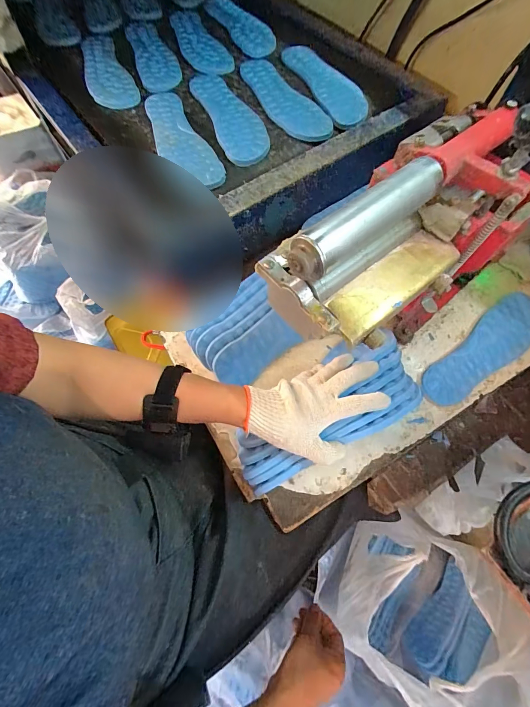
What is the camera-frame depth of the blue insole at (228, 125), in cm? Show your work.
Edge pixels: (205, 74), (255, 163)
Actual size across the line of sight ≈ 17.7 cm
Size in pixels = √((255 - 205)² + (163 - 74)²) = 102 px
Focal length ≈ 330 px
Distance from the camera = focal length × actual size / size in pixels = 330 × 17.7 / 102 = 57.3 cm
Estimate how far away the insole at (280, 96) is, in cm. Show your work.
Edge pixels: (240, 64), (325, 140)
Actual size across the line of sight ≈ 20.8 cm
Size in pixels = √((325 - 240)² + (140 - 64)²) = 114 px
Distance from the camera = focal length × actual size / size in pixels = 330 × 20.8 / 114 = 60.2 cm
